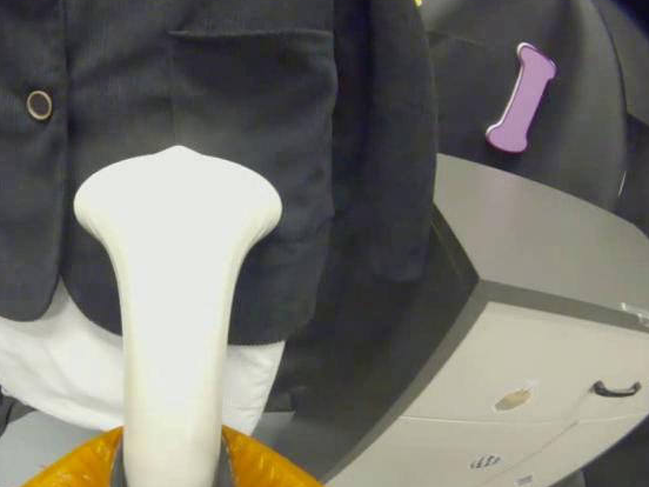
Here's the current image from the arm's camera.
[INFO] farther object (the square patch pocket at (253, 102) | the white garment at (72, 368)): The white garment.
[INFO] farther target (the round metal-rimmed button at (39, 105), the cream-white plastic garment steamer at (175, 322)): The round metal-rimmed button.
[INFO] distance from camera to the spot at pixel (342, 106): 0.24 meters.
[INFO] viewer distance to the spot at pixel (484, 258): 0.24 meters.
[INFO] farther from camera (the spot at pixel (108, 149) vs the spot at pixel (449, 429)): The spot at pixel (449, 429).
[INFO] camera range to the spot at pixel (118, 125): 0.19 meters.
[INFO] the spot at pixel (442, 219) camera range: 0.28 meters.
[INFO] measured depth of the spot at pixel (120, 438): 0.11 meters.
